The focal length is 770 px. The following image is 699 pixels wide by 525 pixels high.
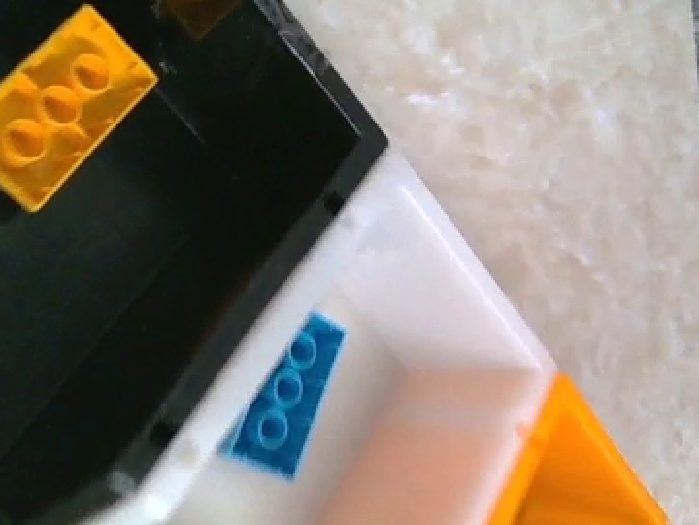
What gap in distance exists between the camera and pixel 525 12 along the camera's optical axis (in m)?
0.450

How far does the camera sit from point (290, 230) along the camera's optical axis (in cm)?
23.6

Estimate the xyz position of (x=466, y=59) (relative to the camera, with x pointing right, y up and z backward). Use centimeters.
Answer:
(6.3, 10.8, -41.4)

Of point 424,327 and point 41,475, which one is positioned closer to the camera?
point 41,475

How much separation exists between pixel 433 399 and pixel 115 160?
15.9 centimetres

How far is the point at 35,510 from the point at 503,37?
34.6cm

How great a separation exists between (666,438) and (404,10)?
339 millimetres

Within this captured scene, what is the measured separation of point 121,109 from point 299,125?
0.195ft

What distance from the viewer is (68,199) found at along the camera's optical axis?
0.889ft

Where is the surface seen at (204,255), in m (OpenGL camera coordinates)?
(-0.052, 0.002, -0.284)

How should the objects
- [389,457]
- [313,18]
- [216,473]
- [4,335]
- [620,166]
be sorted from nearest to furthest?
[4,335], [216,473], [389,457], [313,18], [620,166]

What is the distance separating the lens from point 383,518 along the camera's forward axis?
29.4 centimetres

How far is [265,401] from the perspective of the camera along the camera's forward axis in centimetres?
28.6

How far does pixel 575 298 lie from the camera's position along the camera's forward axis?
45.8 centimetres

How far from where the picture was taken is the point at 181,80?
11.25 inches

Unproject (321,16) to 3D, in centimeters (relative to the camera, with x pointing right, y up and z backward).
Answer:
(-1.2, 11.0, -35.3)

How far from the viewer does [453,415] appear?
0.312 meters

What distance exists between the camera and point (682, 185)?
1.830 ft

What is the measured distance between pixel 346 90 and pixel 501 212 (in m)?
0.189

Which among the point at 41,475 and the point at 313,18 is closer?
the point at 41,475

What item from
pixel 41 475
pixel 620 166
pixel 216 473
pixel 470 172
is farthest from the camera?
pixel 620 166

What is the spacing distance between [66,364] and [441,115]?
0.736 feet

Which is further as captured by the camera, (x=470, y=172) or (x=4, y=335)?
(x=470, y=172)
